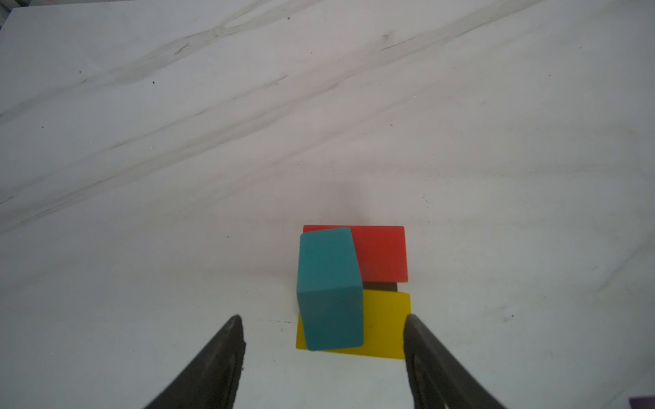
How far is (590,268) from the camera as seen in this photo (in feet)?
0.57

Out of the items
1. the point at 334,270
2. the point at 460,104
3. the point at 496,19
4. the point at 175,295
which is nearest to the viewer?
the point at 334,270

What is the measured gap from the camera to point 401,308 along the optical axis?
12.4 centimetres

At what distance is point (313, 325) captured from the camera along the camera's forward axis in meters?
0.11

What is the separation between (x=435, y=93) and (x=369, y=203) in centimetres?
12.7

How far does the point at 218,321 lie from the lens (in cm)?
18.4

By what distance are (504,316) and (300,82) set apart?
265 millimetres

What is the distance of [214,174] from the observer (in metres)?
0.22

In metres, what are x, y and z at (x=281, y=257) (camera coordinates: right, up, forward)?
(-0.037, -0.046, 0.195)

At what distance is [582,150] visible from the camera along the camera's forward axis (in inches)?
7.94

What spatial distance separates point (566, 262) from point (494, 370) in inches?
3.80

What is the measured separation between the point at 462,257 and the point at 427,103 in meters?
0.14

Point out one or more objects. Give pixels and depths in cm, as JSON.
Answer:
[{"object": "teal rectangular wood block", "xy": [329, 288], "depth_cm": 10.6}, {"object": "red flat wood block", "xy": [384, 253], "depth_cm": 13.2}, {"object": "yellow flat wood block", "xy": [388, 324], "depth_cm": 12.2}]

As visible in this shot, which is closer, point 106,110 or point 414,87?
point 414,87

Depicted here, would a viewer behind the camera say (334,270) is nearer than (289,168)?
Yes

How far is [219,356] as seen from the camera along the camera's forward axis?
74 millimetres

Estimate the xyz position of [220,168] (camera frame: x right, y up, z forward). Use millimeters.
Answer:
(-101, 27, 223)

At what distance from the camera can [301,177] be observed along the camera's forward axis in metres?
0.21
